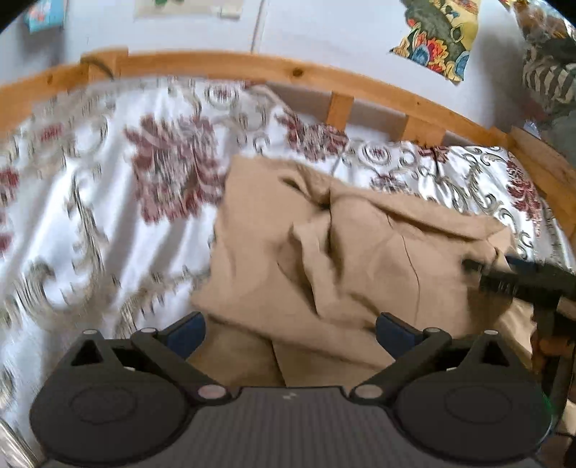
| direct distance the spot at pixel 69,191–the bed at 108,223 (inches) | 2 |
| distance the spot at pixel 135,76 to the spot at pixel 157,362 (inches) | 23 |
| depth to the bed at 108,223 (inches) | 8 |
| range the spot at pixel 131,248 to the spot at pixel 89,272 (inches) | 2 |
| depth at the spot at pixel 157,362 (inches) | 3 |
